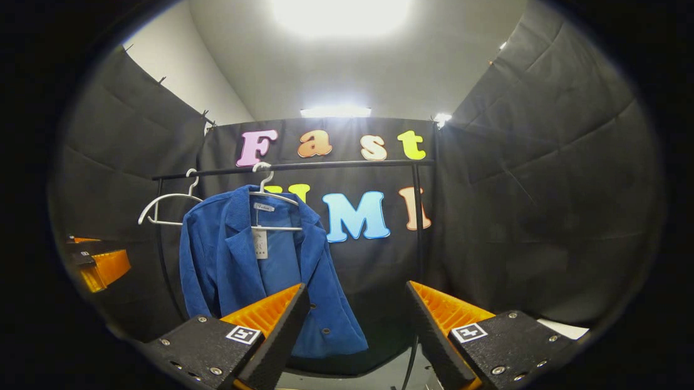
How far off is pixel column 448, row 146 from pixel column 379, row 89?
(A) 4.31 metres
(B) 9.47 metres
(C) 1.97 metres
C
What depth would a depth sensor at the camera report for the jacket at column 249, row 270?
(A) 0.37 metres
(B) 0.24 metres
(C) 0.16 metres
A
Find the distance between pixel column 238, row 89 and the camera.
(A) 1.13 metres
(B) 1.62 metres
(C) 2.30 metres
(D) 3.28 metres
C
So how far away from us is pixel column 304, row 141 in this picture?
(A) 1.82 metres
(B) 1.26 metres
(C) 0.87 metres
B
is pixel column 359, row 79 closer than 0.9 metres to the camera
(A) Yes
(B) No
B
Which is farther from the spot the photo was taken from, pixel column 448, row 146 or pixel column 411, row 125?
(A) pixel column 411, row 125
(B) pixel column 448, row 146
A
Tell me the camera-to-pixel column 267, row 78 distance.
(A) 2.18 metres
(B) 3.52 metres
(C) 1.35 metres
A
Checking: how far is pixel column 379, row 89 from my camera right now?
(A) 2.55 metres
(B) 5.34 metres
A
